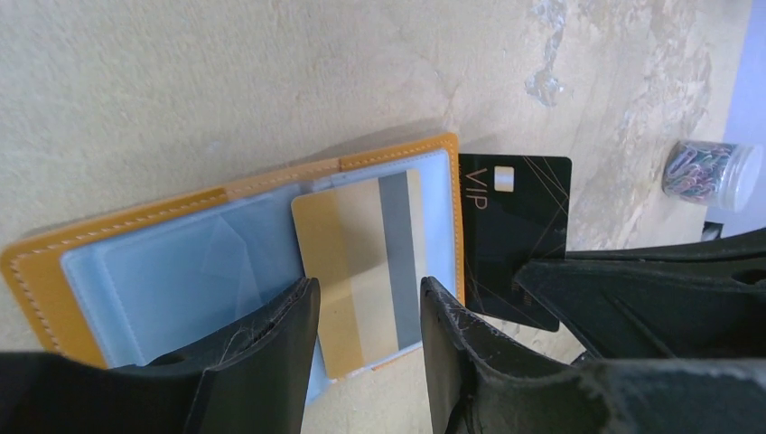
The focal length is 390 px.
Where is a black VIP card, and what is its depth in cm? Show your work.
Location: (514, 185)
Endpoints: (464, 240), (565, 244)
Size in pixels = √((565 - 464)² + (244 - 240)²) = 101 px
Real size ≈ 4.6 cm
Depth = focal length · real size / size in pixels = 390 · 4.6 / 101 = 17.8 cm
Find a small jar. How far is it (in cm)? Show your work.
Location: (711, 169)
Endpoints: (705, 204), (718, 143)
Size in pixels = √((718 - 705)² + (204 - 143)²) = 62 px
Real size ≈ 5.4 cm
Depth = focal length · real size / size in pixels = 390 · 5.4 / 62 = 34.0 cm
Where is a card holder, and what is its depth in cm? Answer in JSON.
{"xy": [128, 282], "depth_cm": 11.4}
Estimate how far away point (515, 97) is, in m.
0.207
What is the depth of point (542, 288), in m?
0.174
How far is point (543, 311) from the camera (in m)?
0.183
